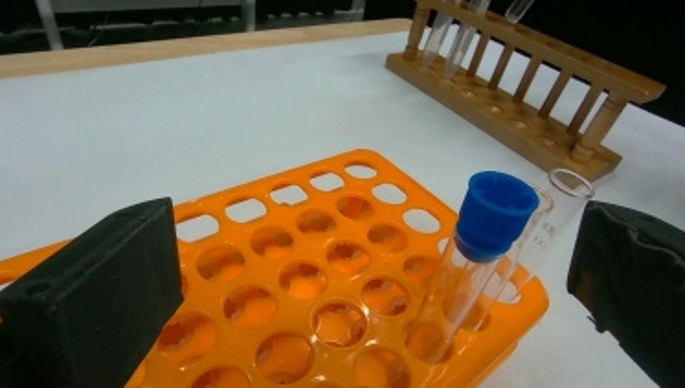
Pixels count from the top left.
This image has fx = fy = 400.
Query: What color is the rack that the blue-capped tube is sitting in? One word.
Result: Orange
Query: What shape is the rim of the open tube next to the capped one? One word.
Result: Round
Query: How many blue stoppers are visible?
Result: There is one blue stopper.
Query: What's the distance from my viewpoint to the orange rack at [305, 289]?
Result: 154 millimetres
